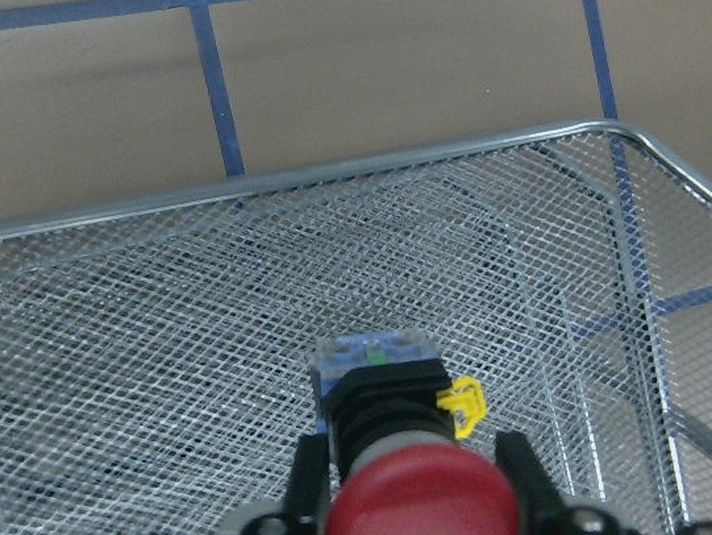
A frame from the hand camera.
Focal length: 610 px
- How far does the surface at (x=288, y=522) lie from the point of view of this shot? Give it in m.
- Roughly 0.116 m.
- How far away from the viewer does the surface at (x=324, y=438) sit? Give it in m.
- I'd say 0.154 m.
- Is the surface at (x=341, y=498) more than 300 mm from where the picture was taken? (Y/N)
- N.
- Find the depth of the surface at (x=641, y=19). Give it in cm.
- Around 38.3 cm.
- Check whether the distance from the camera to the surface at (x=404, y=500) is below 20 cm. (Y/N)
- Y.
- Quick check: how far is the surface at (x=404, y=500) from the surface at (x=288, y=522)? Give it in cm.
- I get 2.3 cm.
